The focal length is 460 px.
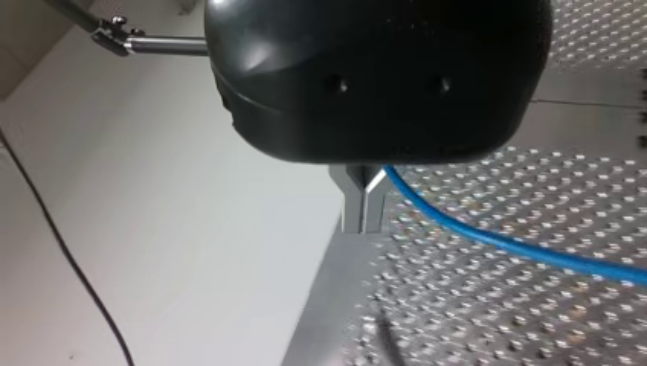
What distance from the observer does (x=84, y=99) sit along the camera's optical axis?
200.1cm

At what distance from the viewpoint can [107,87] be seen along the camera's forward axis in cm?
201.1

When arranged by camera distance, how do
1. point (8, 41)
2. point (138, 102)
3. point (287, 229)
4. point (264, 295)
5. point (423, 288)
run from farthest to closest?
1. point (8, 41)
2. point (138, 102)
3. point (287, 229)
4. point (264, 295)
5. point (423, 288)

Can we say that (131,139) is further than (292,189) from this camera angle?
Yes

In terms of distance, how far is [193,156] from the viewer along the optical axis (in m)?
1.62

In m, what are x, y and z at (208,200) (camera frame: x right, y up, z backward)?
(-0.383, -0.010, -1.475)

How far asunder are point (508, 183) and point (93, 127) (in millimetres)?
1829

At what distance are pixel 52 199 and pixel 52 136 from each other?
371mm

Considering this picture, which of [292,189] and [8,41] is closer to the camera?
[292,189]

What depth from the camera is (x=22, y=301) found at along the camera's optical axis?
1.42 metres

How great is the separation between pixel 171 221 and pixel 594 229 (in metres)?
1.29

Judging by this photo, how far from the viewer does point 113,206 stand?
5.143ft

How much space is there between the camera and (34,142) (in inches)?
75.15

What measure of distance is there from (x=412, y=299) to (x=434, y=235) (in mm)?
65

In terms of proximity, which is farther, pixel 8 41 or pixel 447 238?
pixel 8 41

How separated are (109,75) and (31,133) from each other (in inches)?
15.86

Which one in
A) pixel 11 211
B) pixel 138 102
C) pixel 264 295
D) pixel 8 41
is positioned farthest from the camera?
pixel 8 41

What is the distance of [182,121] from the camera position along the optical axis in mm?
1754

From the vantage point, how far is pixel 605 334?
1.109 ft

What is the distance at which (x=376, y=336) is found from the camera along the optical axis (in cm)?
38.1

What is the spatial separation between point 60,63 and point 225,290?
167.4 centimetres

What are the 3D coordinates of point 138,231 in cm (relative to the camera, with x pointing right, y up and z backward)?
(-60.3, -10.7, -147.2)

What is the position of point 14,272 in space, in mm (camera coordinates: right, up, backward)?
(-1016, -242, -1501)
